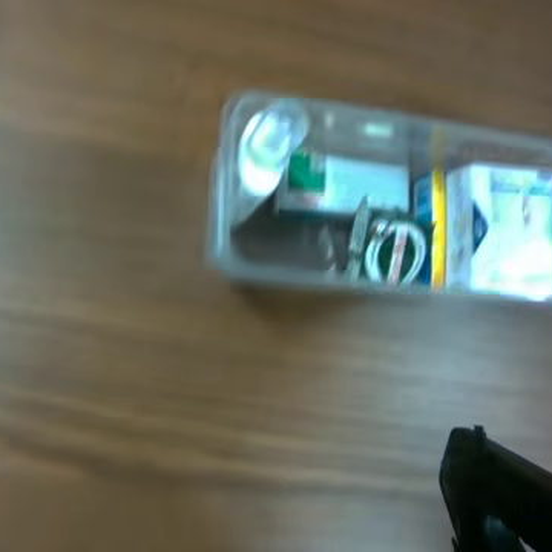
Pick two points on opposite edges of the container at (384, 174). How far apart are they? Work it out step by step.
Physical span: about 13.9 cm
Edge pixels: (402, 291), (418, 117)
Span in pixels = sqrt((418 - 402)^2 + (291 - 117)^2) = 175 px
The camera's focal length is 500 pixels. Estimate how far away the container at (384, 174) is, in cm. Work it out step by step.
Distance = focal length * physical span / span in pixels = 500 * 13.9 / 175 = 39.7 cm
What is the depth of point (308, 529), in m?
0.411
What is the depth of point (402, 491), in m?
0.433
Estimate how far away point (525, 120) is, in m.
0.522
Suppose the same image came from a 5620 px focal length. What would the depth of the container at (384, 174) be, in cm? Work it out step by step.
Distance = focal length * physical span / span in pixels = 5620 * 13.9 / 175 = 446.4 cm
